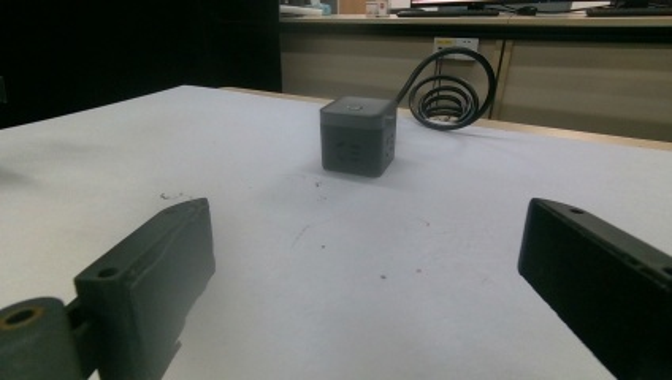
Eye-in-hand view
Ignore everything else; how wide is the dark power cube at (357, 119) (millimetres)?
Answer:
That'd be about 64mm.
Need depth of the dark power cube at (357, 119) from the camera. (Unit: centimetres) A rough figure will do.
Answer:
29cm or so.
